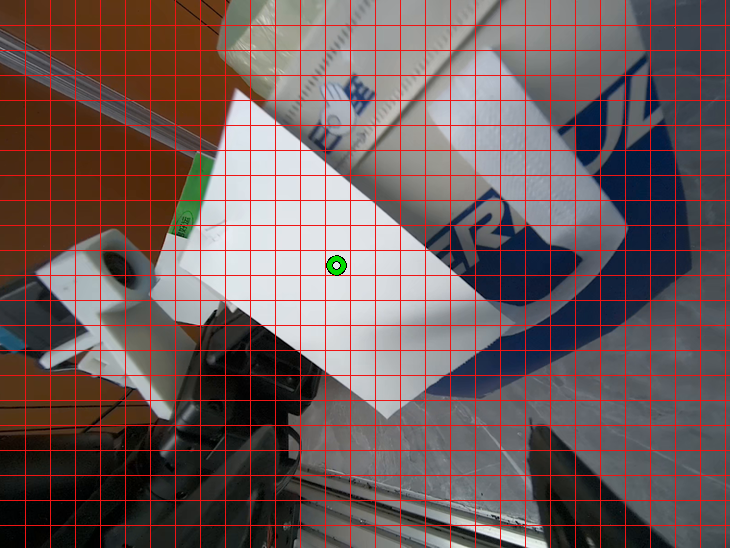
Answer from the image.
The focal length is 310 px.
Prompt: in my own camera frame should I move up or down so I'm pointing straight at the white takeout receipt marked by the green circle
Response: up

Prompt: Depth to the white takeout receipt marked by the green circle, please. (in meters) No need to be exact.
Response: 0.14 meters

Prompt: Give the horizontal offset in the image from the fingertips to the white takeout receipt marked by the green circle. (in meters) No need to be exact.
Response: left: 0.03 meters

